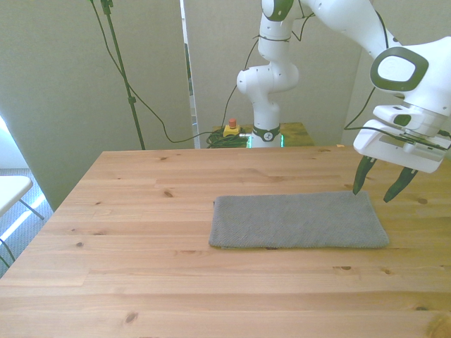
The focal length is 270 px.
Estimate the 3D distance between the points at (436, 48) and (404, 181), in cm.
27.9
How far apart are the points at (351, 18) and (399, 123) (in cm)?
29.1
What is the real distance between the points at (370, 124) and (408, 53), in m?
0.149
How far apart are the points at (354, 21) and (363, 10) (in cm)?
2.7
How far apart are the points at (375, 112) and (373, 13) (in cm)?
26.4
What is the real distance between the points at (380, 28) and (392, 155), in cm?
32.5
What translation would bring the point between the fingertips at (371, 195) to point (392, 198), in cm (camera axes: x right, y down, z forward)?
4.6, 0.6, -0.8
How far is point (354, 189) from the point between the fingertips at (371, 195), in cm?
4.8
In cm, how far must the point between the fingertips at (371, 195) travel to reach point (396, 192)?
5.4
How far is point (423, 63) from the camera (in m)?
0.517
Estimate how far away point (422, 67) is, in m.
0.519
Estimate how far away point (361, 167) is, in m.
0.621
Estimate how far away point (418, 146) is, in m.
0.581
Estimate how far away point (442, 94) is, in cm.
51.1
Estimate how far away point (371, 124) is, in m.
0.569
